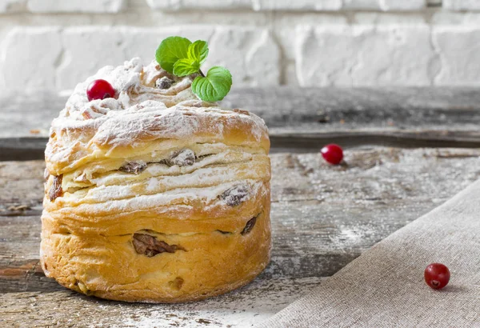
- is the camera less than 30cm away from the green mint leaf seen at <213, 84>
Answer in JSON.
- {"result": false}
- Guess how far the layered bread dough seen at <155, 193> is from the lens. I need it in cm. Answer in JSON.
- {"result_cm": 41.0}
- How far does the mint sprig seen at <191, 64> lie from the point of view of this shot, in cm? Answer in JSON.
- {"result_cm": 44.5}
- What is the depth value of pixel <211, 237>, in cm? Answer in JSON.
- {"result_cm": 42.0}
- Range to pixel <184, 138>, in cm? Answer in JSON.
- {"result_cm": 41.2}
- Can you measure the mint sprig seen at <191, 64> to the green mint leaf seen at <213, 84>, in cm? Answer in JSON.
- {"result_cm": 1.8}
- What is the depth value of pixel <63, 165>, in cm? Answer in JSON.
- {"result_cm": 41.6}
